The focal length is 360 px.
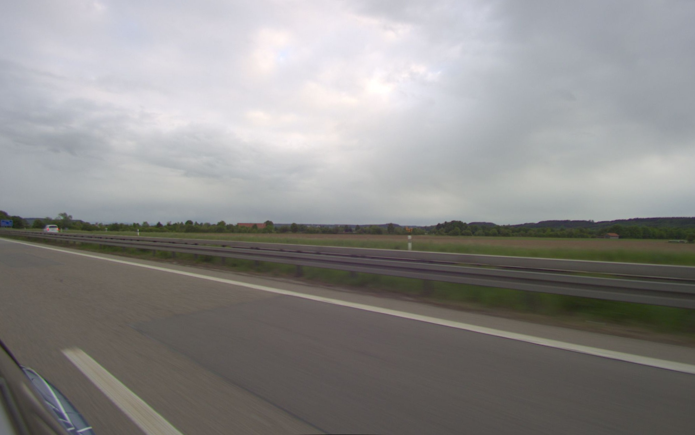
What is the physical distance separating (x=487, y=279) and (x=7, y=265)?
55.4 feet

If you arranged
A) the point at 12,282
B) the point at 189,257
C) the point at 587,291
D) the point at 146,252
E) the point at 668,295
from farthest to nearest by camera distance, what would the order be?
the point at 146,252 > the point at 189,257 > the point at 12,282 > the point at 587,291 > the point at 668,295

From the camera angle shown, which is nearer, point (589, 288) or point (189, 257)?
point (589, 288)

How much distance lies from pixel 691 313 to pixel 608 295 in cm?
93

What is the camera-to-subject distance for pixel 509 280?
6.14 metres

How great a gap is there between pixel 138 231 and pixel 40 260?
4714 cm

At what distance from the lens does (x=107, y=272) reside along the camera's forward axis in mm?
11432

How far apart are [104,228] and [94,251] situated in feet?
196

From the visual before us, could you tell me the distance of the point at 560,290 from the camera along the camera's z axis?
5559mm

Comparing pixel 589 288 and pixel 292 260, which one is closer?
pixel 589 288

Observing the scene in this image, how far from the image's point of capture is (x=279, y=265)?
36.9 ft

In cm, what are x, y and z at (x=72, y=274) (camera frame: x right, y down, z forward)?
(-811, 170, 1086)

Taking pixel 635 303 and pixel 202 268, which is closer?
pixel 635 303

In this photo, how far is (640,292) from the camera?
496 cm

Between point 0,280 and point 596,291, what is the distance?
1365 centimetres

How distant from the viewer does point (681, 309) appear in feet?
17.7

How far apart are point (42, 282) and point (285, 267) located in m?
6.18

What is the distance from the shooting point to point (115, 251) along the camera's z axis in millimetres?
19658

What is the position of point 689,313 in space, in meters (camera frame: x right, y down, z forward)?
(5.09, 1.37, 5.28)

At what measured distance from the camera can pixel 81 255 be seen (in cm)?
1826

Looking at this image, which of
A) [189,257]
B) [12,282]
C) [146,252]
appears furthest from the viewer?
[146,252]

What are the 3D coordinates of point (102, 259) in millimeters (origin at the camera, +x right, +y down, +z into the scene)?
(-10359, 1823, 15631)

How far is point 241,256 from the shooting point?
1134cm
